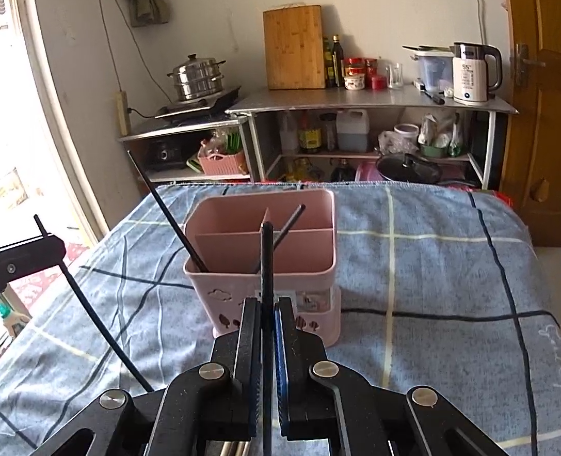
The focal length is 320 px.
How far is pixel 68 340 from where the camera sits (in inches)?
14.51

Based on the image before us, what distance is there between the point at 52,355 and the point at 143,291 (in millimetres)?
177

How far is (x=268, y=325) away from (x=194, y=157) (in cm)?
154.5

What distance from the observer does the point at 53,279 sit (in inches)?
61.81

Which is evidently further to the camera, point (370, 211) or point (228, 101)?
point (228, 101)

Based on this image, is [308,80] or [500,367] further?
[308,80]

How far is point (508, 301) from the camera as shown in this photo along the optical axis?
1.030 ft

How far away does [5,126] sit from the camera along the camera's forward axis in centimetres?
211.4

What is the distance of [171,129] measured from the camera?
1.357 m

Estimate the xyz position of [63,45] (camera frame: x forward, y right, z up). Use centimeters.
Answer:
(103.5, -99.5, 85.3)

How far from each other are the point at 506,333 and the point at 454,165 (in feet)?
4.341

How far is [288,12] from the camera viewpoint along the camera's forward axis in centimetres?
132.5

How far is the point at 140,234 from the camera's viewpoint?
581 mm

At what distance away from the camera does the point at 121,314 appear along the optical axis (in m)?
0.404

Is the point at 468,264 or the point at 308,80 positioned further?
the point at 308,80

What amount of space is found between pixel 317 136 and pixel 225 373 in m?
1.586

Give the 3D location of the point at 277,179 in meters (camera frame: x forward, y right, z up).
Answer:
(1.618, -0.015, 0.248)
